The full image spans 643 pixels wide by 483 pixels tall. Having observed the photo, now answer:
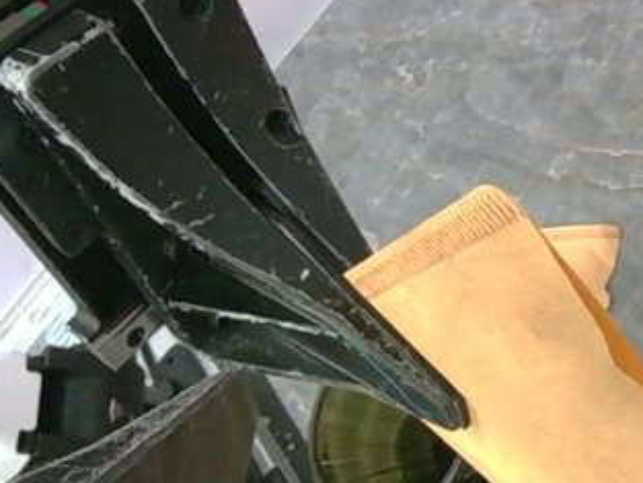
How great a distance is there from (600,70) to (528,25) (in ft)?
0.25

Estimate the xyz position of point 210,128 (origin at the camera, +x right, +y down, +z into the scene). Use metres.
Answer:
(-0.023, -0.025, 0.205)

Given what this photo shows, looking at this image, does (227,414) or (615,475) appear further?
(615,475)

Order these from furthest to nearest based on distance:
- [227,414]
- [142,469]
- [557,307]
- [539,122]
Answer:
[539,122] → [557,307] → [227,414] → [142,469]

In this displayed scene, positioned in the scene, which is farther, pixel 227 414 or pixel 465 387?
pixel 465 387

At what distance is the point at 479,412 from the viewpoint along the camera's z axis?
0.21 meters

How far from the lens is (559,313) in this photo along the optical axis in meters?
0.19

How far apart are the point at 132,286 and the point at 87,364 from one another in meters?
0.32

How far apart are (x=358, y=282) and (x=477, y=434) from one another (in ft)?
0.16

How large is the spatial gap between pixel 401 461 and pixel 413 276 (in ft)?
1.07

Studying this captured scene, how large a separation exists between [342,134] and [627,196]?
255 millimetres

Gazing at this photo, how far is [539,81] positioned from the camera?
590 millimetres

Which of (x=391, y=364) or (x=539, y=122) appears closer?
(x=391, y=364)

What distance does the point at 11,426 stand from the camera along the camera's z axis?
0.52 metres

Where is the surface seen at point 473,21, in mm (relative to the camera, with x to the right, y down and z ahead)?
(113, -162, 652)

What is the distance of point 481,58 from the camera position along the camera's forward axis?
633 millimetres

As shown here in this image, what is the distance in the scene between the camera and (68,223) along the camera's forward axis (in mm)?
214

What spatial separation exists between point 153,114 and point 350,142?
49.9 centimetres

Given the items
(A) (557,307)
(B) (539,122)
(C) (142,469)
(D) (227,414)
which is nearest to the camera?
(C) (142,469)

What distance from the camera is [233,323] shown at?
243mm

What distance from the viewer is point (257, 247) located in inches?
8.02

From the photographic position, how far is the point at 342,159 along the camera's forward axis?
2.254ft

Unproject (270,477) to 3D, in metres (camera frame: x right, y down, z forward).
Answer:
(-0.032, 0.159, 0.606)
